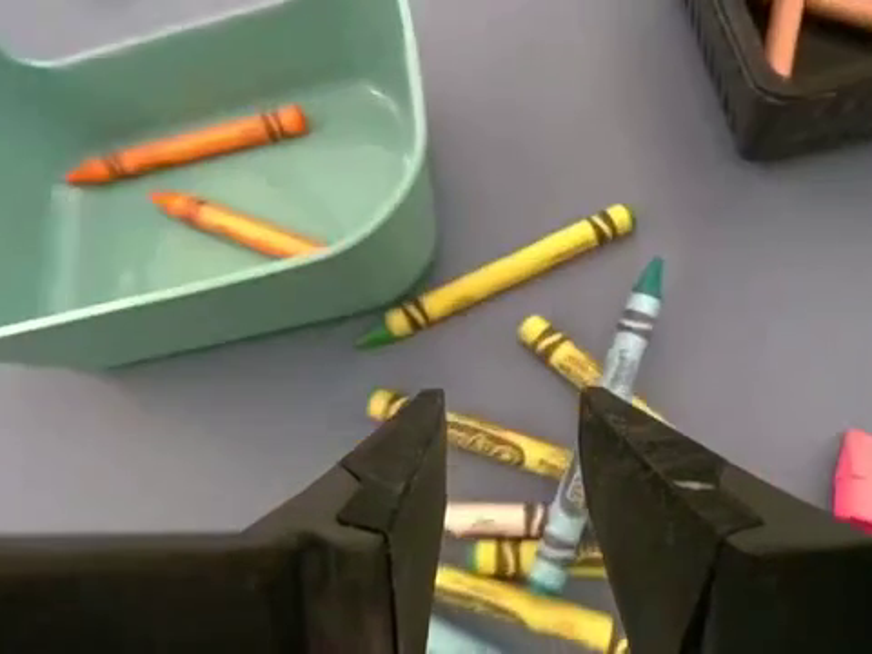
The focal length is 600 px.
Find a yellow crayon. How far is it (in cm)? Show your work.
Pixel: (605, 226)
Edges: (357, 341), (629, 214)
Size in pixels = √((629 − 357)² + (341 − 214)²) = 300 px
True size ≈ 8.8 cm
Distance from the camera = focal length × true size ÷ size in pixels = 600 × 8.8 ÷ 300 = 17.6 cm
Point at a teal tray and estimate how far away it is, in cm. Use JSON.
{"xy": [40, 271], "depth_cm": 20.1}
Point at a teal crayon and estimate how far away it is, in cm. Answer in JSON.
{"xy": [642, 311], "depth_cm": 15.8}
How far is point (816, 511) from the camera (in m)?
0.064
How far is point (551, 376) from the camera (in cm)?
16.9
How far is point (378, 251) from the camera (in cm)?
13.7
